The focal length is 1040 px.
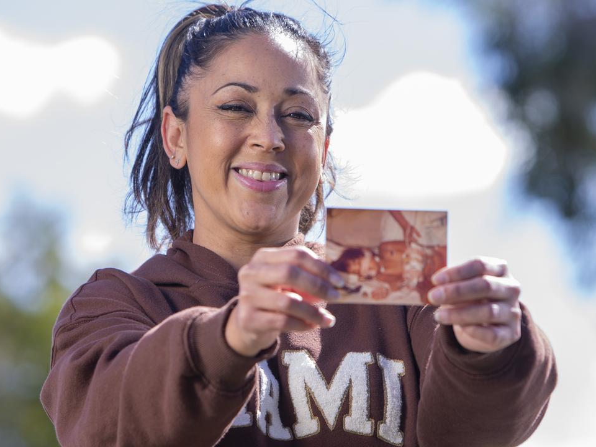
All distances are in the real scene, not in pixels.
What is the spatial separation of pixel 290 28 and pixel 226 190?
772 mm

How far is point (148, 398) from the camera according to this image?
2661 mm

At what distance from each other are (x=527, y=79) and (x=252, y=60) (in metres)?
6.22

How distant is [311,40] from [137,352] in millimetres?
1821

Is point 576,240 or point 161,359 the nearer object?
point 161,359

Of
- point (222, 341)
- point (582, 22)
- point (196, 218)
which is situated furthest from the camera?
point (582, 22)

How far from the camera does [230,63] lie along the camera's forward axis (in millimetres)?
3755

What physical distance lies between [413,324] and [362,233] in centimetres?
90

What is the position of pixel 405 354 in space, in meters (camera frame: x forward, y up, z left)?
(3.49, -0.44, -0.36)

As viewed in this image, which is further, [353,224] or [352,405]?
[352,405]

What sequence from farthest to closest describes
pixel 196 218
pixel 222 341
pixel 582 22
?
pixel 582 22
pixel 196 218
pixel 222 341

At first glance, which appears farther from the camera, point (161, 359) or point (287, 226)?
point (287, 226)

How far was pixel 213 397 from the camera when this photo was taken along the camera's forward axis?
2576mm

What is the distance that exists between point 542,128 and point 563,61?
2.04 ft

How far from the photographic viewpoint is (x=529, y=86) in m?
9.50

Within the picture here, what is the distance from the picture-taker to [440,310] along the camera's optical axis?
8.58ft

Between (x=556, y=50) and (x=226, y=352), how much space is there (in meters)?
7.57

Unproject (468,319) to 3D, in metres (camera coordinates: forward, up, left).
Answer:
(2.58, -0.24, -0.42)

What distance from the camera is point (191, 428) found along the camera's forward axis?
2627 mm

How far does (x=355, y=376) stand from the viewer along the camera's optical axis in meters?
3.41

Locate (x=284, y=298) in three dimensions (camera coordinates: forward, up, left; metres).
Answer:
(2.45, -0.18, 0.03)

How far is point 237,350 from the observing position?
2.53 m

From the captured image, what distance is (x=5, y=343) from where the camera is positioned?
36.0 meters
